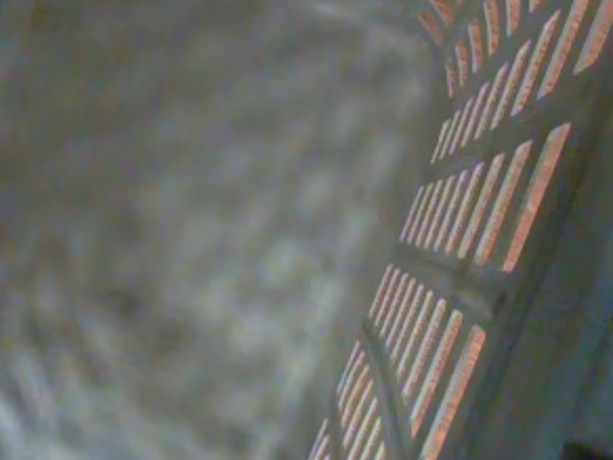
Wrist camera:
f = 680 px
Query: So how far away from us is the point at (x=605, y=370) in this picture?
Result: From where the picture was taken, the point at (x=605, y=370) is about 2.8 inches away.
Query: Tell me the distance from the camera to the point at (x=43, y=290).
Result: Seen from the camera, the point at (x=43, y=290) lies at a depth of 11.5 inches.
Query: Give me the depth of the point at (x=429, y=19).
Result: Seen from the camera, the point at (x=429, y=19) lies at a depth of 10.9 inches.
